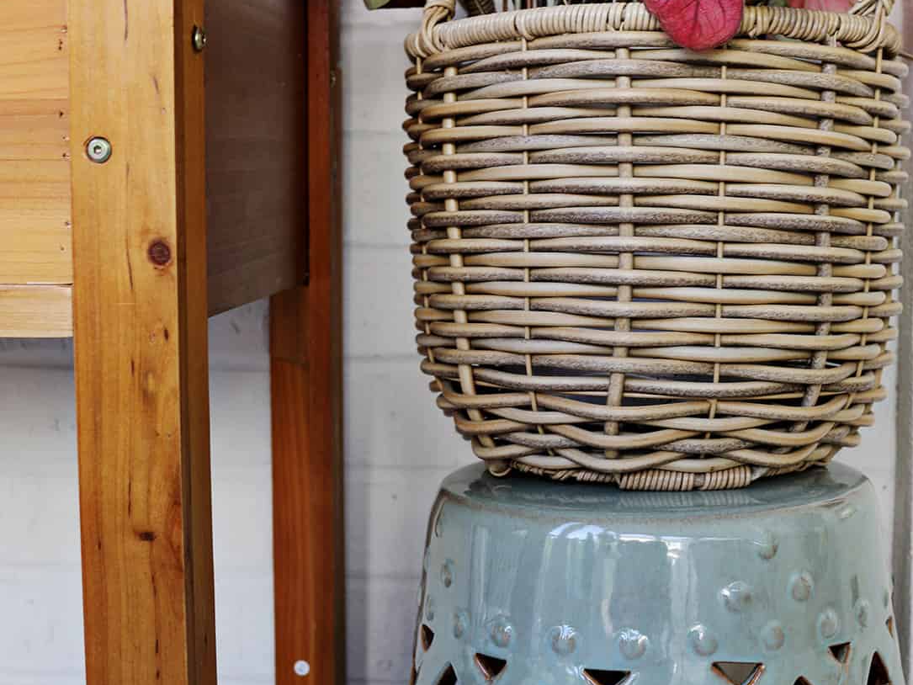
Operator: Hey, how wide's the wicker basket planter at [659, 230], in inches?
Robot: ~11.8 in
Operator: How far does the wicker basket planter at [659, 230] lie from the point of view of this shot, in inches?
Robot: ~40.6 in
